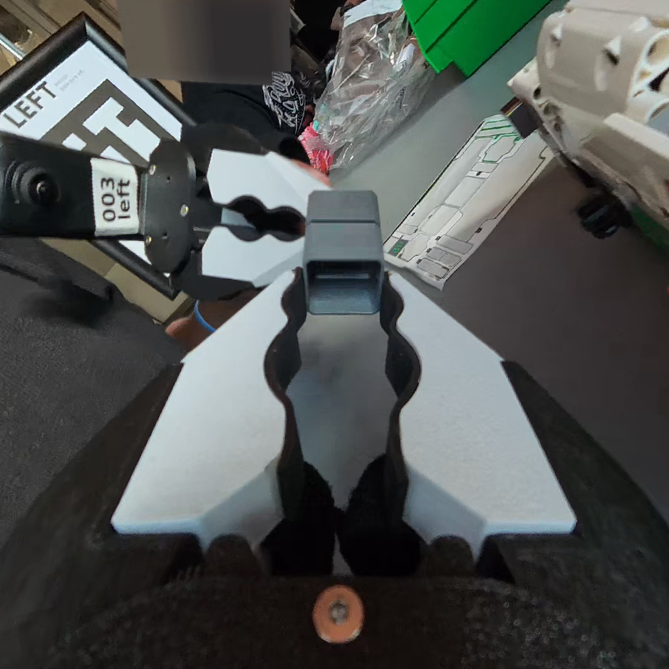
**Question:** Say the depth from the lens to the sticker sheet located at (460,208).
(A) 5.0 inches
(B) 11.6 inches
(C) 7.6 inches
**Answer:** (B)

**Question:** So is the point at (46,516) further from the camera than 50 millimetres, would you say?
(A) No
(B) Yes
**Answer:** (B)

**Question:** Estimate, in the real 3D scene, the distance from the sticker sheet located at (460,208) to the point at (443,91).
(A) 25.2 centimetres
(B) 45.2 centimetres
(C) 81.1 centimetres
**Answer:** (A)

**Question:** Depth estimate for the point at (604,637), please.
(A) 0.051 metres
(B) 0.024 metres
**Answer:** (A)

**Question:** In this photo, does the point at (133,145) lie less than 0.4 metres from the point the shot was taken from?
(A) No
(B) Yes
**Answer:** (A)

